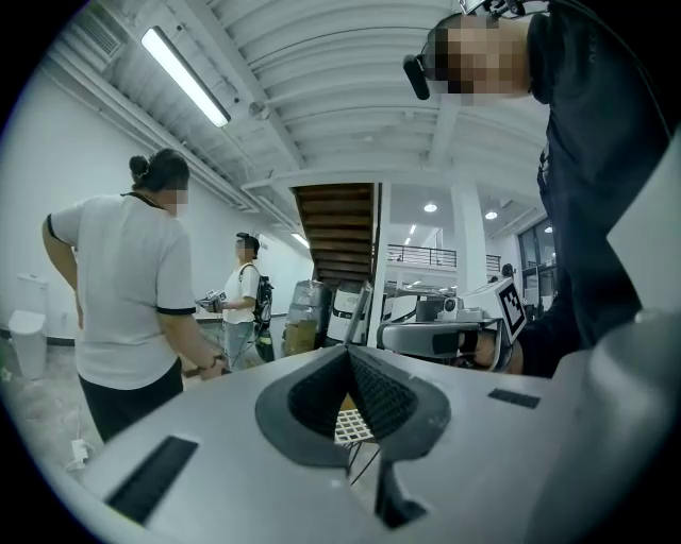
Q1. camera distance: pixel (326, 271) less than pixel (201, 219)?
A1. Nope.

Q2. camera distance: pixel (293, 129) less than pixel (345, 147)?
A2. Yep.

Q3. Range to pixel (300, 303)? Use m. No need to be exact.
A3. About 2.5 metres.

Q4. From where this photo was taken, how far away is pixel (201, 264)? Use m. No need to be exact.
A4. About 2.1 metres.

